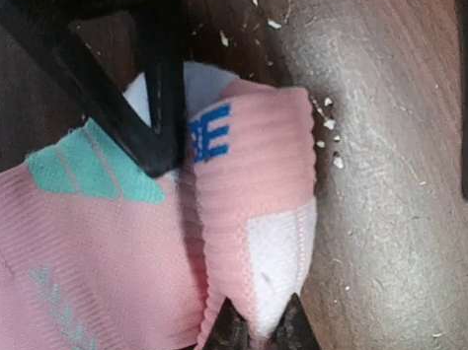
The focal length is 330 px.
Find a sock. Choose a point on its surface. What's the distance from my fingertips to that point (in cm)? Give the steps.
Where the fingertips would meet: at (262, 307), depth ≈ 9.3 cm
Sock: at (255, 158), depth ≈ 7.9 cm
Forward = object depth − fingertip depth = 7.9 − 9.3 = -1.4 cm
Right of the fingertips ≈ -0.2 cm
Down from the fingertips ≈ -4.8 cm
Distance = √(forward² + right² + down²) = √((-1.4)² + (-0.2)² + (-4.8)²) = 5.0 cm
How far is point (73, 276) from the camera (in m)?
0.10
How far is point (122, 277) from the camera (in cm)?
10.1
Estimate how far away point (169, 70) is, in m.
0.11
